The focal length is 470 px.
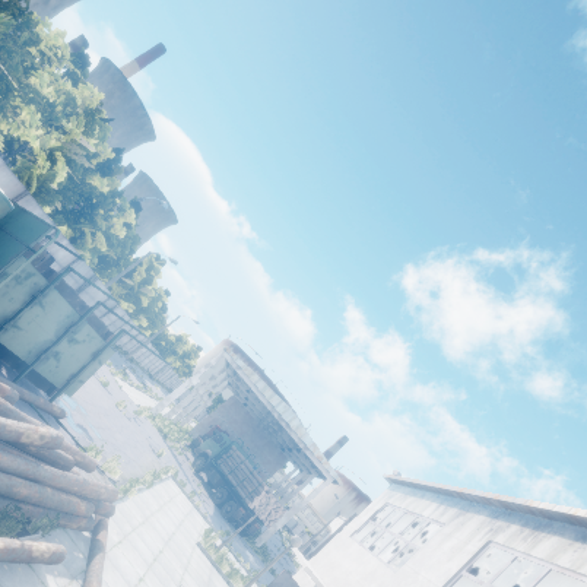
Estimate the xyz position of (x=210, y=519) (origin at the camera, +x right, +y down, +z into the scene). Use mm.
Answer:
(-4775, 13013, 24918)

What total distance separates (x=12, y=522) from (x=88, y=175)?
2060 centimetres

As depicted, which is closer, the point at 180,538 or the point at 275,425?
the point at 180,538

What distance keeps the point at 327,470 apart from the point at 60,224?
25.4 meters

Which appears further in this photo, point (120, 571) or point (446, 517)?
point (446, 517)

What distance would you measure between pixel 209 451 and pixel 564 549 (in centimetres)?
2960

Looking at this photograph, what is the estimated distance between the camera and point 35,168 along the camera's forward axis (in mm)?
17368

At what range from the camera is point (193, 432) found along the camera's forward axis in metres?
54.5

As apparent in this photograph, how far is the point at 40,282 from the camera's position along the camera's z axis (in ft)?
39.6

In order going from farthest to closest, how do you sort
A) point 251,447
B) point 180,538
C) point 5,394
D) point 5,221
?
point 251,447
point 180,538
point 5,221
point 5,394

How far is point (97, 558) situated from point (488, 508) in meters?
10.2

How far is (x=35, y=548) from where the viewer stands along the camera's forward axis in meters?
6.26

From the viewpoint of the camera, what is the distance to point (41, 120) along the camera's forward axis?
15515 mm

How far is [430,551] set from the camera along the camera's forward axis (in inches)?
496

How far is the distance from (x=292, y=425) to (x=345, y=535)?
1750cm

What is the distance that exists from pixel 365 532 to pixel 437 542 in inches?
289

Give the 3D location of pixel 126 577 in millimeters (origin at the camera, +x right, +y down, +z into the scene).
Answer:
(-3717, 6311, 9299)

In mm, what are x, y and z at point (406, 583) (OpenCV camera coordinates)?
(3019, 7837, 11868)

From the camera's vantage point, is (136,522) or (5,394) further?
(136,522)

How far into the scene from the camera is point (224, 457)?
33.7 meters

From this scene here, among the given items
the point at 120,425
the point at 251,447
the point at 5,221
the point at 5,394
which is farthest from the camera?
the point at 251,447

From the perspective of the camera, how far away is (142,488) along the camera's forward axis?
1595 centimetres

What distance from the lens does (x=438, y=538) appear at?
12937 millimetres
